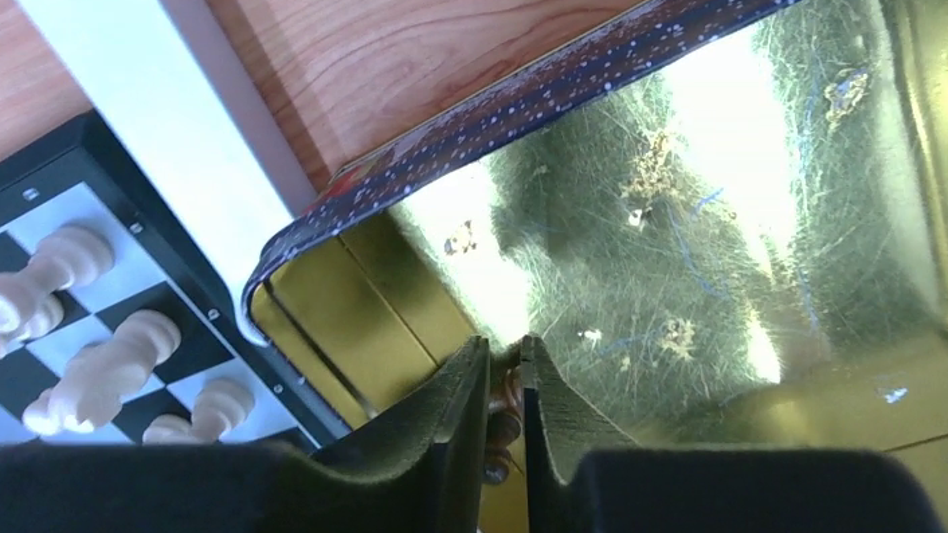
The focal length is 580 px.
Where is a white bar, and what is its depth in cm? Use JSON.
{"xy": [120, 12], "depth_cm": 12.4}
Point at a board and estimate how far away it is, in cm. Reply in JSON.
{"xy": [69, 183], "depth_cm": 14.9}
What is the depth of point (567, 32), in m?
0.140
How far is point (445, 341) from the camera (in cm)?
18.0
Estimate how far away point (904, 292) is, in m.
0.169
